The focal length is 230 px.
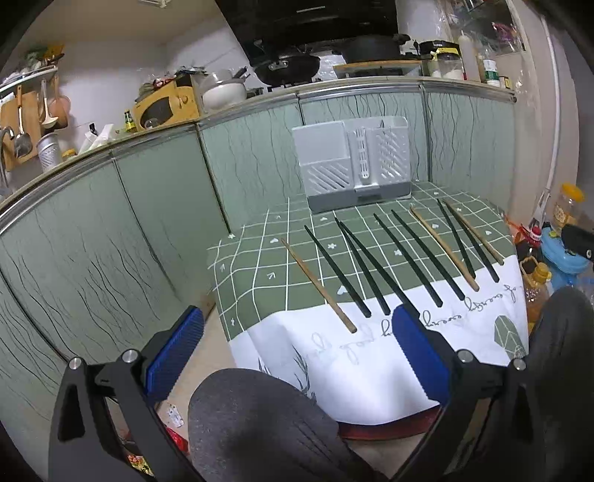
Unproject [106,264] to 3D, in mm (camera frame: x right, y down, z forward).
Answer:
(-516, 52, 459)

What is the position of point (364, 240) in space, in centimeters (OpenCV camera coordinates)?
(11.1, -0.9, 36.3)

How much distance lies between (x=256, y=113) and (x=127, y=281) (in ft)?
2.39

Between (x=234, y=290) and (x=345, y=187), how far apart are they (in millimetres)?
296

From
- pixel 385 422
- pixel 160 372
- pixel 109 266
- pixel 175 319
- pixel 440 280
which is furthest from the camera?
pixel 175 319

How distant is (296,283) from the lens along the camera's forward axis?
1.017 ft

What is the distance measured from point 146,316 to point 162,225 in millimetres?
305

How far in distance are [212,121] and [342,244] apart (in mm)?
788

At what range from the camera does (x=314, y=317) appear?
25.2cm

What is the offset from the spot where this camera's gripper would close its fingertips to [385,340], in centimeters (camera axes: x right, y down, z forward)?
(9.0, 6.0, 7.3)

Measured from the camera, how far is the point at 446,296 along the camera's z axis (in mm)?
229

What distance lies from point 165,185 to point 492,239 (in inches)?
36.12

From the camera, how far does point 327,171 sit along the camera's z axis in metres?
0.44

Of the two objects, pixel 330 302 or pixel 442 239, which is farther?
pixel 442 239

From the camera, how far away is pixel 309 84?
25.99 inches

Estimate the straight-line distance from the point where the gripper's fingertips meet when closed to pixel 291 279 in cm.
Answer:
19.0

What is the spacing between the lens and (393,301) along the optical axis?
0.809 ft

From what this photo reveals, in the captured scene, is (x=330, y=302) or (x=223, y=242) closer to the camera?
(x=330, y=302)

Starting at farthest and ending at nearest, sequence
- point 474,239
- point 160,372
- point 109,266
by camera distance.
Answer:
point 109,266
point 474,239
point 160,372

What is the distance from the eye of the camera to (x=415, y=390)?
153 mm

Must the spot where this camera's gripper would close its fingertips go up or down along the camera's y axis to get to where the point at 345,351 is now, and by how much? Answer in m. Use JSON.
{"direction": "down", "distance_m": 0.071}

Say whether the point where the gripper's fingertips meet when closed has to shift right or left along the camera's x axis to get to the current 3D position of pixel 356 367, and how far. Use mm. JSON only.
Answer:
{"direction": "right", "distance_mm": 58}

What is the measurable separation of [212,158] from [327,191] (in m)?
0.66

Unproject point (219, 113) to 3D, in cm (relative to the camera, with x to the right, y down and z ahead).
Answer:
(-31.0, -53.3, 77.0)

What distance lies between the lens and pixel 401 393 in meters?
0.16

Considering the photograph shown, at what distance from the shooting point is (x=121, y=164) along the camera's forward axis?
1.634ft

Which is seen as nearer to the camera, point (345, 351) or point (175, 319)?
point (345, 351)
